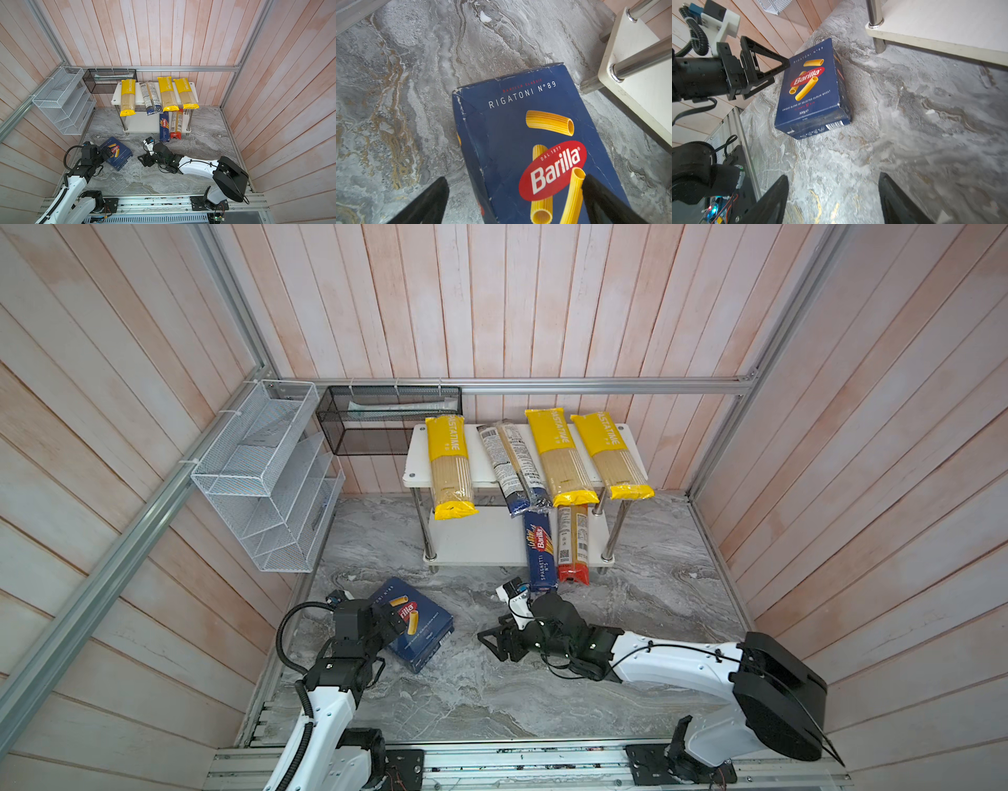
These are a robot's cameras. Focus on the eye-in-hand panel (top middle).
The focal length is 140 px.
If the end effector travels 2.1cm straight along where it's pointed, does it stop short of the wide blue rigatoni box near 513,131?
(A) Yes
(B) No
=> A
